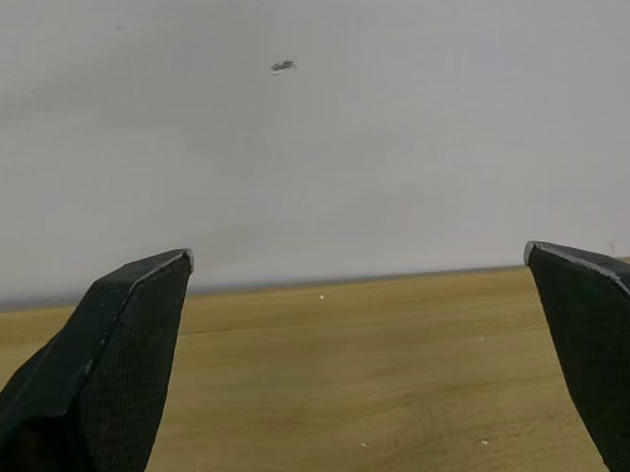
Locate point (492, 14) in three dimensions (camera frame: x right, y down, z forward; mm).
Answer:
(58, -72, 153)

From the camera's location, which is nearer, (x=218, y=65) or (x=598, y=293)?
(x=598, y=293)

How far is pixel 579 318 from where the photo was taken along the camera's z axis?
80mm

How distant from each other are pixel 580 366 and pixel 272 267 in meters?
0.16

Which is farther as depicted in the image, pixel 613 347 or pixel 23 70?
pixel 23 70

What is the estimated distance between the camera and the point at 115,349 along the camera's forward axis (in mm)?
65

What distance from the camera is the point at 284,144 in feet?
0.59

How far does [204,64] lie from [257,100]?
0.02m

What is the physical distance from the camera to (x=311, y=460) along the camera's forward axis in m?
0.18

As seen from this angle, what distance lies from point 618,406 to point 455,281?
17.3 cm

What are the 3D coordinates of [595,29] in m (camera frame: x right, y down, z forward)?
(0.096, -0.070, 0.161)

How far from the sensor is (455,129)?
0.606ft

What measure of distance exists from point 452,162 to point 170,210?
0.378 ft

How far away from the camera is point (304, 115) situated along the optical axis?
0.567ft

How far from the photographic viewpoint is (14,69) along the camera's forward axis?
0.488ft

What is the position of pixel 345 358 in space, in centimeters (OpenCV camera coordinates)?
(1.2, 5.1, 20.6)

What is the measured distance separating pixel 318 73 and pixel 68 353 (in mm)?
126

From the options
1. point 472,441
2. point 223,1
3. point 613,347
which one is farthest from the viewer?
point 472,441

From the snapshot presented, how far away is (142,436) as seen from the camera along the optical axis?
0.237ft

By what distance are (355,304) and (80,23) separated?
153 mm

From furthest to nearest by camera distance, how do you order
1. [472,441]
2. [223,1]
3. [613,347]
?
[472,441], [223,1], [613,347]

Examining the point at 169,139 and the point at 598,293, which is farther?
the point at 169,139

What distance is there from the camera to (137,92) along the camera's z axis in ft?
0.52
